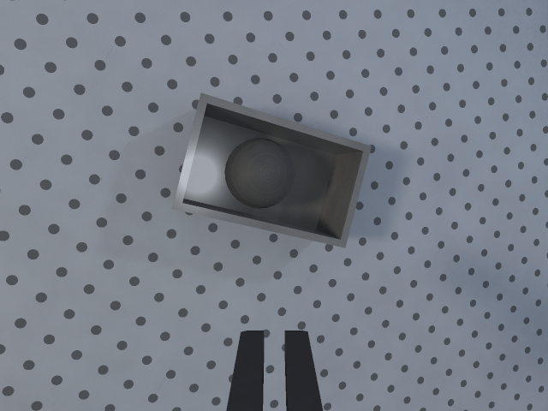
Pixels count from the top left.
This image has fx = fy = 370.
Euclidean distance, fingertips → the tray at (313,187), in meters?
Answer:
0.152 meters.
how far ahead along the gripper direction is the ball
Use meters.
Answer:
0.105 meters.
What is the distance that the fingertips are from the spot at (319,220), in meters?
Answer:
0.148 meters.
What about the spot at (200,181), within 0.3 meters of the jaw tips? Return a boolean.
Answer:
True
